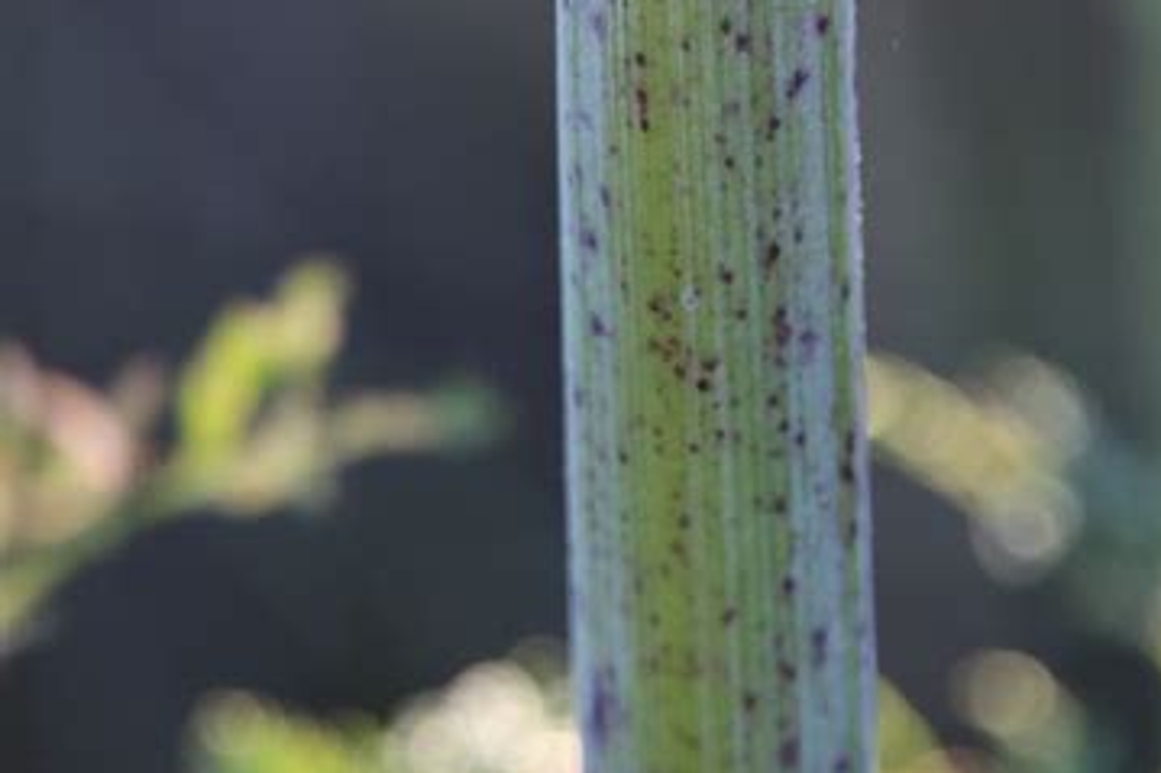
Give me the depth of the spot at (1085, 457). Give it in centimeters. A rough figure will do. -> About 58cm from the camera.
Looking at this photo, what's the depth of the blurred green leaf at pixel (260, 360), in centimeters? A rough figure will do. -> About 50cm.
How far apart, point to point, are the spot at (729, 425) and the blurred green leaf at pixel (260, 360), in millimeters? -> The distance is about 137mm.
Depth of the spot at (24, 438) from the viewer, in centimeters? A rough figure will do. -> 49cm.
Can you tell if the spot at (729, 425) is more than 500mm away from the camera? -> no
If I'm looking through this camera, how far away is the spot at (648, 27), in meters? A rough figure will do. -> Estimated at 0.37m.
